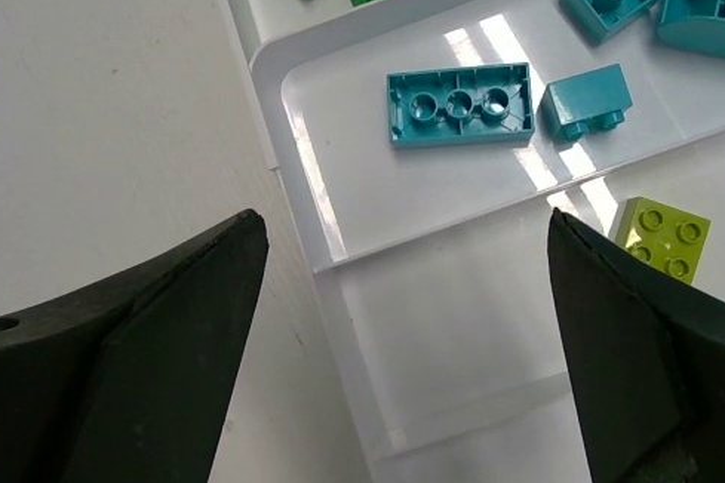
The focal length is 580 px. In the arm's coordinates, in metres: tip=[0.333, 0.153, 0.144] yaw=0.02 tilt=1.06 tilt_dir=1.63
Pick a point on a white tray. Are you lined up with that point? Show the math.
White tray: at (424, 240)
Going straight down, the gripper lands at: (438, 242)
Gap right in the picture ~ -0.007 m
Gap up in the picture ~ 0.001 m
Picture right, in the arm's axes = (cos(yaw), sin(yaw)) = (cos(0.02), sin(0.02)) = (1.000, 0.020)
Picture up, in the arm's axes = (-sin(yaw), cos(yaw)) = (-0.020, 1.000)
Move = gap right * picture right + gap up * picture up = -0.007 * (1.000, 0.020) + 0.001 * (-0.020, 1.000) = (-0.007, 0.001) m
Target = tip + move = (0.333, 0.153) + (-0.007, 0.001) = (0.326, 0.154) m
Distance to move = sqrt((-0.007)**2 + 0.001**2) = 0.007 m
Lined up (within 0.02 m)? 0.007 < 0.02, so yes
